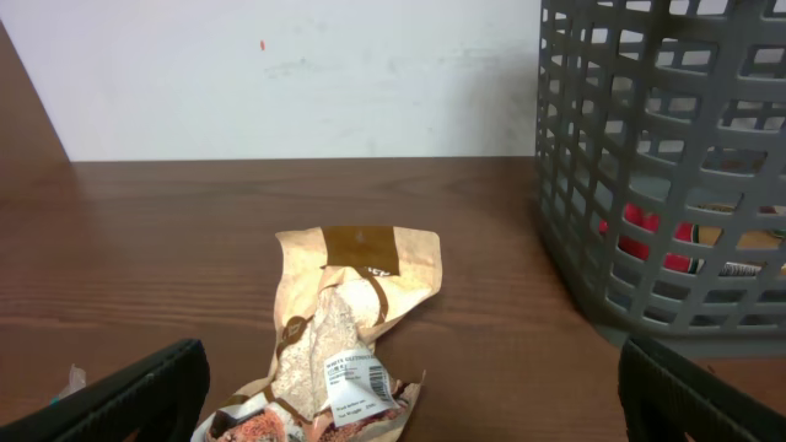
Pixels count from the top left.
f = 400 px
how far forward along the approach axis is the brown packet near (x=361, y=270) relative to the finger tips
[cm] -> 21.2 cm
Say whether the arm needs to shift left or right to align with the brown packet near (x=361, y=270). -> left
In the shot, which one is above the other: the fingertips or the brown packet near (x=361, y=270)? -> the brown packet near (x=361, y=270)
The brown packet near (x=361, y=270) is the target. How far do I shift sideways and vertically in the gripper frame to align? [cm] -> left: 2.8 cm / down: 11.2 cm
